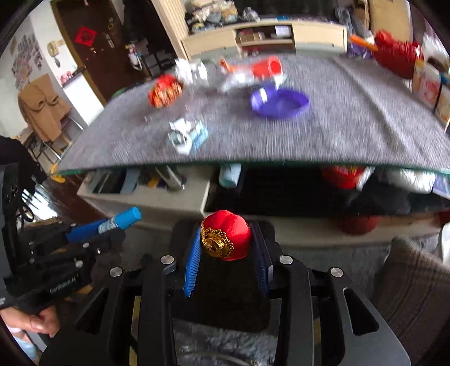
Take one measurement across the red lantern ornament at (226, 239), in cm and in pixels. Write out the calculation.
True size ≈ 3.4 cm
Opposite edges: (226, 210), (226, 261)
Apparent size = 261 - 210 = 51 px
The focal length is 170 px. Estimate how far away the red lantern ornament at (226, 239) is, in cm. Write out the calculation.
Depth = focal length × true size / apparent size = 170 × 3.4 / 51 = 11.3 cm
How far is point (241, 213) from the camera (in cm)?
33.0
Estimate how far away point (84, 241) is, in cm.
11.4
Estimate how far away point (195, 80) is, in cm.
23.7
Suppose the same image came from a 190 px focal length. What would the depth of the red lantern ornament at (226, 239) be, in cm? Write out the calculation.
Depth = focal length × true size / apparent size = 190 × 3.4 / 51 = 12.7 cm
